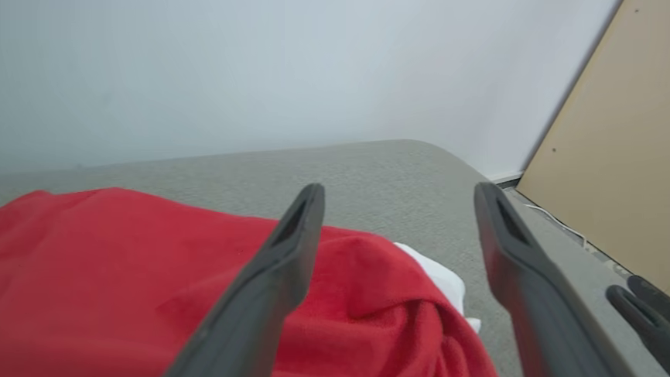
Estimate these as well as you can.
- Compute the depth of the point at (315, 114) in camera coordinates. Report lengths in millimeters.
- Looks like 634 millimeters.
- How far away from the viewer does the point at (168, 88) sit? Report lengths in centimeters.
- Roughly 49 centimeters from the viewpoint.
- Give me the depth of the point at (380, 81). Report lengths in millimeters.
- Roughly 666 millimeters.
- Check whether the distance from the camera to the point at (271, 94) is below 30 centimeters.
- no
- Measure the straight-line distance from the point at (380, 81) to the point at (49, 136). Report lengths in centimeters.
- I'd say 47 centimeters.
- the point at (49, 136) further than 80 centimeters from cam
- no
